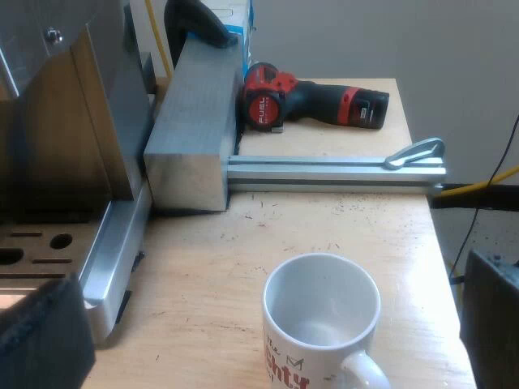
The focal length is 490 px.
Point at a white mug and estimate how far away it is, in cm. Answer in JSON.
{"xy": [322, 313], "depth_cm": 42.8}
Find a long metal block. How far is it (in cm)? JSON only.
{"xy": [190, 138], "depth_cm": 52.4}
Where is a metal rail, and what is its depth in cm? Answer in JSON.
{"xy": [332, 171], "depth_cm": 56.1}
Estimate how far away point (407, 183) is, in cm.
56.8
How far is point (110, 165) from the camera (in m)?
0.463
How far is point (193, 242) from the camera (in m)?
0.523
